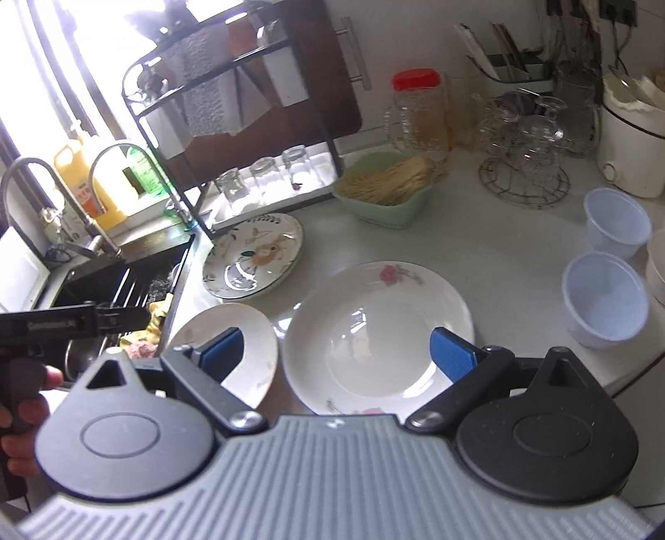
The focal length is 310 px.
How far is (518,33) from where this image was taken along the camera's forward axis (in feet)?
1.473

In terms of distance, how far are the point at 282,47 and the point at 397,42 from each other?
0.257 m

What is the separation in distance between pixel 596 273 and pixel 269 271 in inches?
18.22

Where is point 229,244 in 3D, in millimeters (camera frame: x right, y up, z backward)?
(-194, 18, -536)

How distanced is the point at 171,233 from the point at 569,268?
2.587 ft

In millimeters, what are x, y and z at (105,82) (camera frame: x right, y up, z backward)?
(-644, 481, -574)

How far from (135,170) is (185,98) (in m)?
0.412

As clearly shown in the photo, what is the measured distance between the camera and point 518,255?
14.29 inches

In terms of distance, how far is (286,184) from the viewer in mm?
595

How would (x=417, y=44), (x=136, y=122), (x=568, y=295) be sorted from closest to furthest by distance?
1. (x=568, y=295)
2. (x=136, y=122)
3. (x=417, y=44)

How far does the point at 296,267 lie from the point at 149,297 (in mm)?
409

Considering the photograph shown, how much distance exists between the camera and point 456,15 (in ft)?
1.449

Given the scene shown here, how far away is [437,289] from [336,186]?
235 mm

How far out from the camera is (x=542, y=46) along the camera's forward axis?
0.437 m

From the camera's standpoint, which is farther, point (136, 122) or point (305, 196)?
point (305, 196)

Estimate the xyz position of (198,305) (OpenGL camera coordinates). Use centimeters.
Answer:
(-23.1, -8.6, -47.4)

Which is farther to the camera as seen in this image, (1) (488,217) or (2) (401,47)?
(2) (401,47)

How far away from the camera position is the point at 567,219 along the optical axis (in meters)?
0.373

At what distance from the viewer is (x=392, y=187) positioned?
0.433m

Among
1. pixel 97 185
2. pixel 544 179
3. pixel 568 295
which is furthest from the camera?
pixel 97 185

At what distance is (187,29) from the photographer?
32.7 cm

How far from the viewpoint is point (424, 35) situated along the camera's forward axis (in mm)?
478

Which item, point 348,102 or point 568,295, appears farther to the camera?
point 348,102
